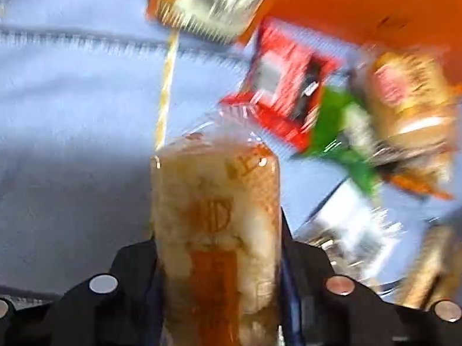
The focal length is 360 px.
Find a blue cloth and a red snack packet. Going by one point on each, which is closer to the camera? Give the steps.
Blue cloth: at (49, 103), depth ≈ 22.0 cm
Red snack packet: at (281, 89), depth ≈ 24.2 cm
Depths: 22.0 < 24.2
Closer to the camera: blue cloth
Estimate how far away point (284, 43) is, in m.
0.252
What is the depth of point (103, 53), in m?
0.236
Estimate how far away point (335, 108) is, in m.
0.246
